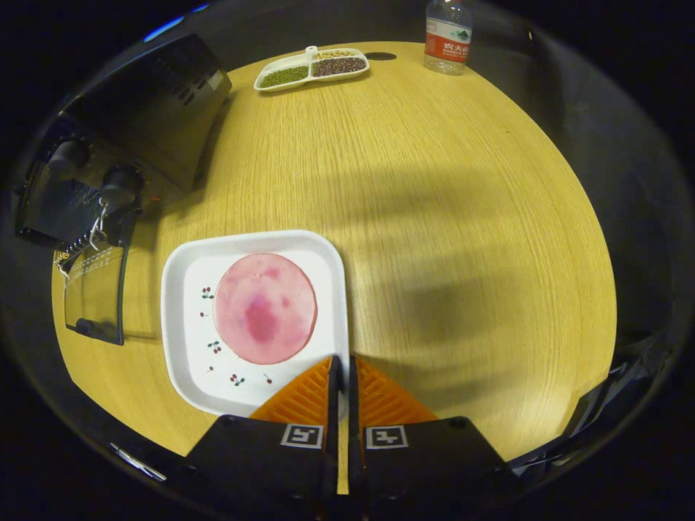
Q: What depth does the camera see the plate located at <183, 341> at, in meters? Tell me briefly.
A: Along the camera's viewing axis, the plate located at <183, 341> is 0.158 m out.
Q: What depth does the camera see the food located at <265, 307> at, in meters? Tell me briefly.
A: Along the camera's viewing axis, the food located at <265, 307> is 0.156 m out.
Q: What depth does the camera see the surface at <219, 262> at, in meters? Tell me briefly.
A: Along the camera's viewing axis, the surface at <219, 262> is 0.173 m out.
Q: What depth does the camera see the surface at <256, 393> at, in meters? Tell me briefly.
A: Along the camera's viewing axis, the surface at <256, 393> is 0.141 m out.
Q: What depth does the camera see the surface at <337, 236> at, in meters? Tell me briefly.
A: Along the camera's viewing axis, the surface at <337, 236> is 0.163 m out.
Q: What depth does the camera see the surface at <522, 361> at, in meters? Tell me briefly.
A: Along the camera's viewing axis, the surface at <522, 361> is 0.112 m out.
Q: How far is the food located at <265, 307> away from the surface at <287, 408>, in meters? Tell me briefly.
A: The food located at <265, 307> and the surface at <287, 408> sit about 0.087 m from each other.
Q: From this vantage point, how far off is the surface at <280, 401>, in meters? Tell me briefly.
A: The camera sees the surface at <280, 401> at a depth of 0.089 m.
